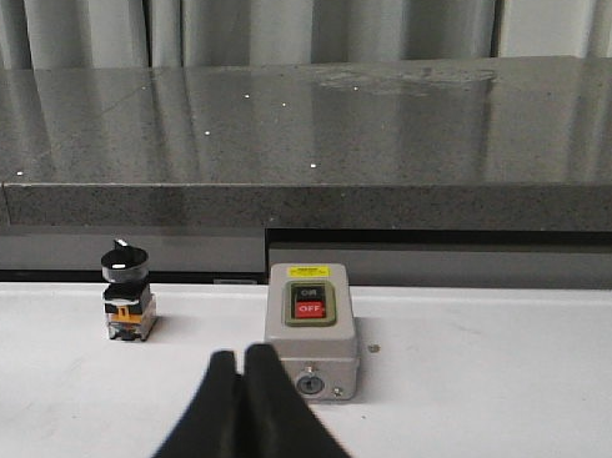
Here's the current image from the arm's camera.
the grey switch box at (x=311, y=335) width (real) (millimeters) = 56
